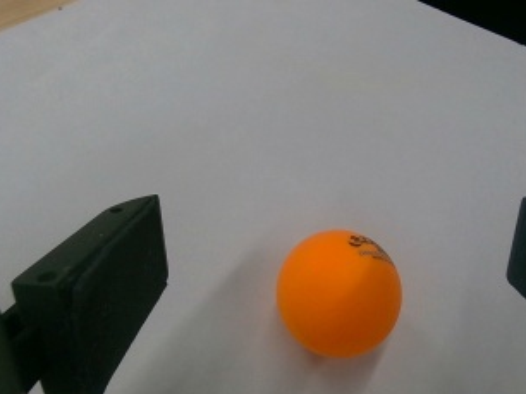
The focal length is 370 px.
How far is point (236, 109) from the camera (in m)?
0.193
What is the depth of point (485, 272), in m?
0.158
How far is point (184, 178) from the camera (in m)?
0.163
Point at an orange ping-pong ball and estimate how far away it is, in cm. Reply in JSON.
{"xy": [339, 291], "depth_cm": 10.6}
